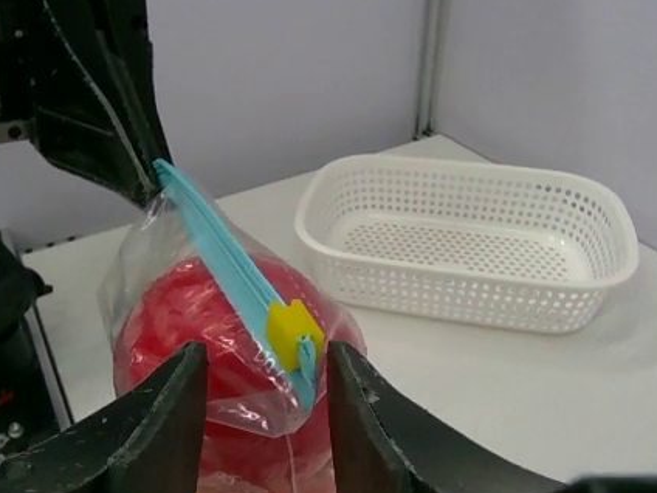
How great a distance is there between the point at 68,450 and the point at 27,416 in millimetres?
538

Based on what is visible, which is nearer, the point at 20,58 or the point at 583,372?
the point at 20,58

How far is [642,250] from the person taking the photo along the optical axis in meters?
0.79

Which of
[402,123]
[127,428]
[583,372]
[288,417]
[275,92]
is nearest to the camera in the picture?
[127,428]

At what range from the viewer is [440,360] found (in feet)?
2.03

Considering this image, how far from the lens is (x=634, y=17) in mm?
747

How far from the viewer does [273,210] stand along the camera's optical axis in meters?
0.86

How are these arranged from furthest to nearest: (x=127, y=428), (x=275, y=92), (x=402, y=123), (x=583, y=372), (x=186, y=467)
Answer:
(x=402, y=123) → (x=275, y=92) → (x=583, y=372) → (x=186, y=467) → (x=127, y=428)

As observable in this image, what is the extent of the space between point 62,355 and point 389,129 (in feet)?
2.30

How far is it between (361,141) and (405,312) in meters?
0.48

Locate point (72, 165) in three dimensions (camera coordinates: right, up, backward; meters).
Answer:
(-0.117, 0.037, -0.270)

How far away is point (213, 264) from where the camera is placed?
18.7cm

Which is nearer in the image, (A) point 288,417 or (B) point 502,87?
(A) point 288,417

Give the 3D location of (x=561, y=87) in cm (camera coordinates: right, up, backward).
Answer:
(31.7, 21.6, -86.1)

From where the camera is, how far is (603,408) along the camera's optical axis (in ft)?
1.88

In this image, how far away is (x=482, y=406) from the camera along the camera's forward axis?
57.1 cm

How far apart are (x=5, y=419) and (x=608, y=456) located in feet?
1.77

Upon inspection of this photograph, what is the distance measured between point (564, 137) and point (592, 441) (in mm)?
480

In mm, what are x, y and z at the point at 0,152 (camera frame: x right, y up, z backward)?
(-428, 123, -763)

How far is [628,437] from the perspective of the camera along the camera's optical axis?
1.787 feet

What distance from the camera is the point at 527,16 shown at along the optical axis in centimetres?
87.6

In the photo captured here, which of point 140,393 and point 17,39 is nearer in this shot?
point 140,393
